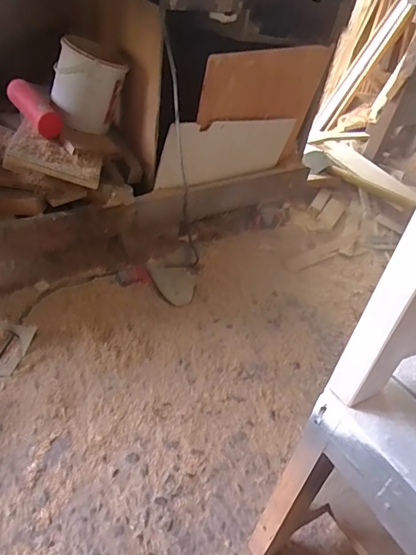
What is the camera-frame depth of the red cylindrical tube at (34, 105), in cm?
106.6
